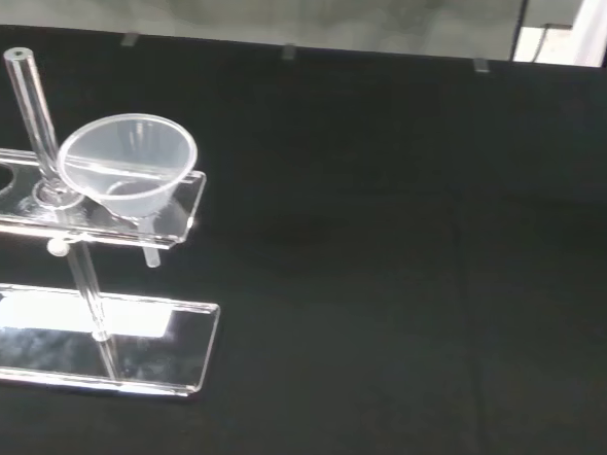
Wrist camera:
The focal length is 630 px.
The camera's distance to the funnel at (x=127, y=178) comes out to 45 cm.
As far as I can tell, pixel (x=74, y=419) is 52 cm from the camera.
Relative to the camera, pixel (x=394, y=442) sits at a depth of 52 cm.
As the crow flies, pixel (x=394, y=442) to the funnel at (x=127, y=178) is 30 cm.
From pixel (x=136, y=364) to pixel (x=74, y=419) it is 7 cm.
